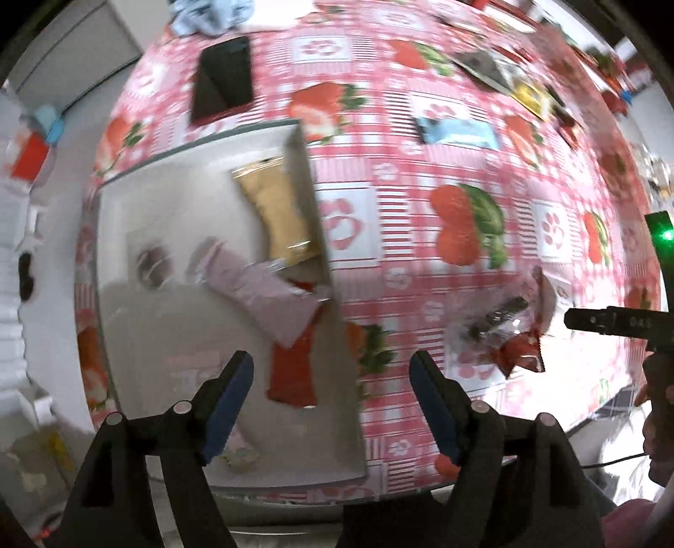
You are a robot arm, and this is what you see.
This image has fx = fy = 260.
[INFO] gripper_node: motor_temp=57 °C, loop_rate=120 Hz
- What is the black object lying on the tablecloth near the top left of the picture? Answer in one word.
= Phone
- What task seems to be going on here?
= Someone seems to be using a gripper to move wrapped items between the table and a shallow box.
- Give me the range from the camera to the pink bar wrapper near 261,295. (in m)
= 0.184
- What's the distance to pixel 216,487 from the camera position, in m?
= 0.154
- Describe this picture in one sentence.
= A black two-fingered gripper is held over a table with a red and white strawberry-patterned cloth, where a shallow pale box and several wrapped packets are lying.
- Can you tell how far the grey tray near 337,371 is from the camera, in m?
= 0.189
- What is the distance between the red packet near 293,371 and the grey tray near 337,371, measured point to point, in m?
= 0.034
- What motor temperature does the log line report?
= The log line reports a motor temperature of 57 °C.
